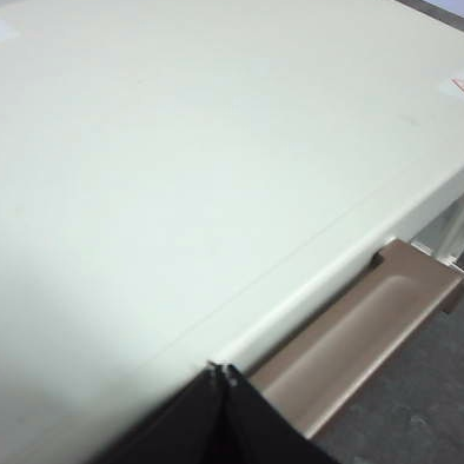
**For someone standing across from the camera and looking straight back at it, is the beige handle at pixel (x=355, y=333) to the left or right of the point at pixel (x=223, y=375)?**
left

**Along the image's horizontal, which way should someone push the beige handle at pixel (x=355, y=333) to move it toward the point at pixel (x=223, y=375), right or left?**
left

